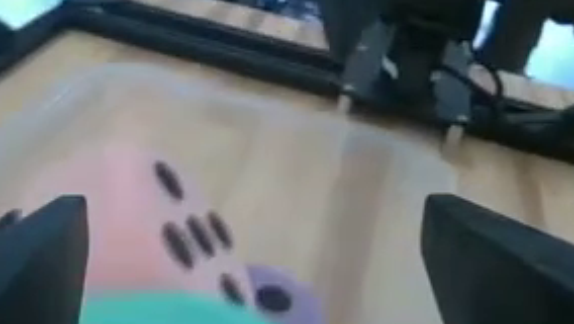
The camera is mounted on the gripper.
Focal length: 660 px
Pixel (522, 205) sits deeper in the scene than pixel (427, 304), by twelve centimetres.
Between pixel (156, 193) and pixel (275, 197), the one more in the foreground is pixel (156, 193).
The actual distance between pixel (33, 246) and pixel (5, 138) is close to forty-six centimetres.
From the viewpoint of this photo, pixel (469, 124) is sixty-five centimetres away.
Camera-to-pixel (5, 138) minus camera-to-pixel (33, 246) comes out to forty-two centimetres.
